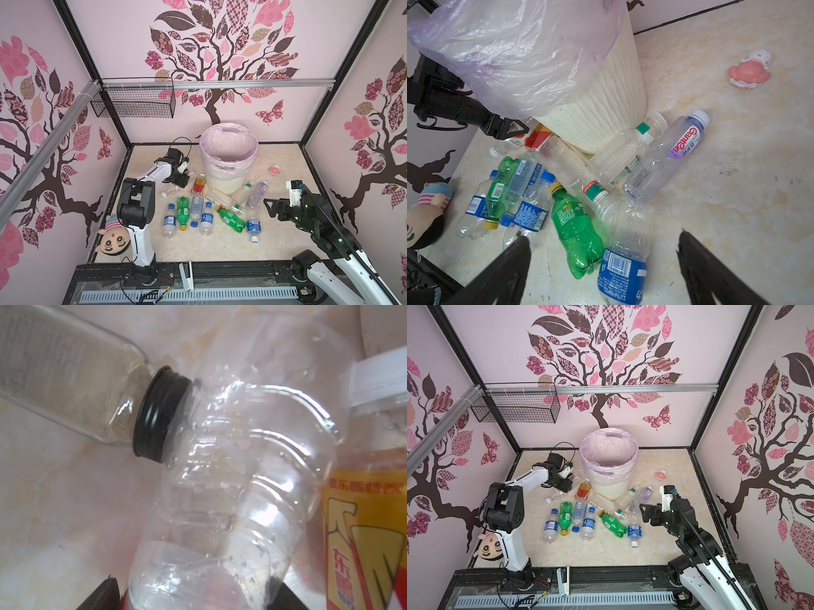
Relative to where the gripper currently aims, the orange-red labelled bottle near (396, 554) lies 8.0 cm right and 2.9 cm up.
